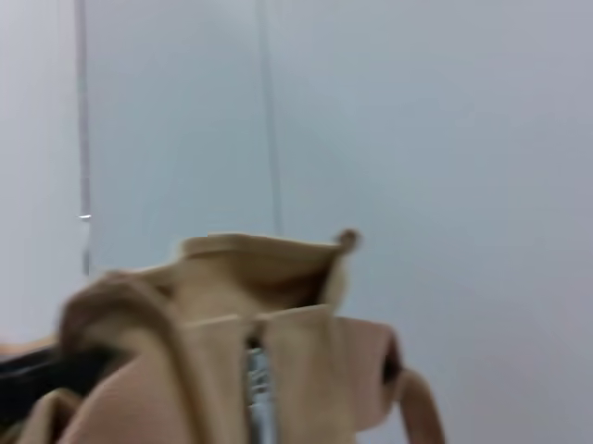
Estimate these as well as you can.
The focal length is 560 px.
So which is further, pixel (143, 35) or pixel (500, 277)?
Answer:
Pixel (143, 35).
what depth is pixel (115, 267) at
In cm, please.
Answer:
87cm.
pixel (217, 194) further than 30cm from cam
(yes/no)
Answer:
Yes.
Where along the depth axis is pixel (525, 188), counting from the camera? In cm, please.
Answer:
52cm.
Is pixel (194, 60) further back in the scene than pixel (436, 219)? (yes/no)
Answer:
Yes.
How far from pixel (525, 188) is pixel (194, 60)? In cm, please.
Answer:
49cm.
